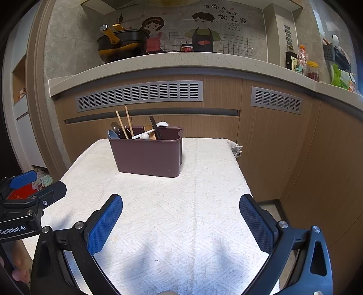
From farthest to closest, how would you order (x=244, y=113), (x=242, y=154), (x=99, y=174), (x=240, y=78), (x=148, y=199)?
1. (x=242, y=154)
2. (x=244, y=113)
3. (x=240, y=78)
4. (x=99, y=174)
5. (x=148, y=199)

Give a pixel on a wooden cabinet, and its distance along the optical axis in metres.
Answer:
(260, 140), 0.550 metres

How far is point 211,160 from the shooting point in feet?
1.362

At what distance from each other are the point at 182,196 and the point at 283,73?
577 mm

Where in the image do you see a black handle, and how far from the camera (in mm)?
(155, 129), 360 mm

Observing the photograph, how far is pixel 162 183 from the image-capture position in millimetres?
335

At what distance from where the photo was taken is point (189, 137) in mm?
567

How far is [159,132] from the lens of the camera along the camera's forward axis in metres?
0.369

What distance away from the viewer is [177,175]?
0.357m

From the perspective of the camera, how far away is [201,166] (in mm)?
393

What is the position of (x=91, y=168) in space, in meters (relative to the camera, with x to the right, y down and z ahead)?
(-0.289, 0.047, 0.383)

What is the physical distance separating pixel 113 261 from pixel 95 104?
0.603 meters

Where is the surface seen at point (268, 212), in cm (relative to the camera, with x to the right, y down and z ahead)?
(5.9, 3.9, 7.4)

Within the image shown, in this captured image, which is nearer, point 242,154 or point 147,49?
point 242,154

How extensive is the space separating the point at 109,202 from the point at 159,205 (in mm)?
198

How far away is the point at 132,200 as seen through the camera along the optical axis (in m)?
0.285

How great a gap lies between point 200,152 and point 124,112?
357mm

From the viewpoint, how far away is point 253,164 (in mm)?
613
